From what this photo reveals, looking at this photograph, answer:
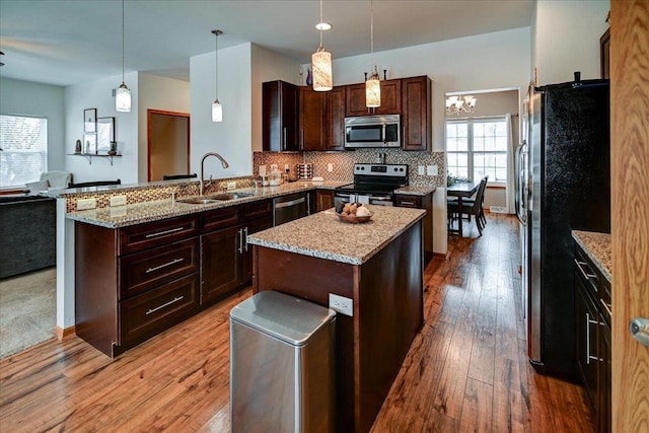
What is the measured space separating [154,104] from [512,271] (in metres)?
6.27

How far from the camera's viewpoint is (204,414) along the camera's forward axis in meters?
1.82

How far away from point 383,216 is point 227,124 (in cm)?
314

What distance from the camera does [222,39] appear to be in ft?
14.1

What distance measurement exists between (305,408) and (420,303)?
160cm

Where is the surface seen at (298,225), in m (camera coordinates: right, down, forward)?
(-0.16, 0.06, 2.19)

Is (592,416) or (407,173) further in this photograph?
(407,173)

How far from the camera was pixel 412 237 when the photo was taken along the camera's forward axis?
7.82 feet

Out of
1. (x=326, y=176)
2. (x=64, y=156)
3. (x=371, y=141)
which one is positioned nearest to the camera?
(x=371, y=141)

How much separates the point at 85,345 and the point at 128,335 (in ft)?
1.35

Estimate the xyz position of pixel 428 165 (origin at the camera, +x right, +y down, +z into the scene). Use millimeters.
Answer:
(1398, -682, 4652)

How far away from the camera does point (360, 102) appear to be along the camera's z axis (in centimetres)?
464

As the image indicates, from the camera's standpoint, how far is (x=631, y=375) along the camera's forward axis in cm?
77

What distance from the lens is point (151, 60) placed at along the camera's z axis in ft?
17.3

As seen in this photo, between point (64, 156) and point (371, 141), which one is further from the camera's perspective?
point (64, 156)

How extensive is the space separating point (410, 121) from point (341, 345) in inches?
136

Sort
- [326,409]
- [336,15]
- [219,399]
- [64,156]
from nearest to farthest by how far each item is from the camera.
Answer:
[326,409] → [219,399] → [336,15] → [64,156]

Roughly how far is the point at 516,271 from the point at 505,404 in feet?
8.62

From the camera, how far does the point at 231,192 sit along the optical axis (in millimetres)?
3924

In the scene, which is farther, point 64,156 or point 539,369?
point 64,156

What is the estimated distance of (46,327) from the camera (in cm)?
273

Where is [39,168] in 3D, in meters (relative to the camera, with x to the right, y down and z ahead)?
(-5.78, -0.97, 7.00)

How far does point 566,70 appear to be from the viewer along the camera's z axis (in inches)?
118
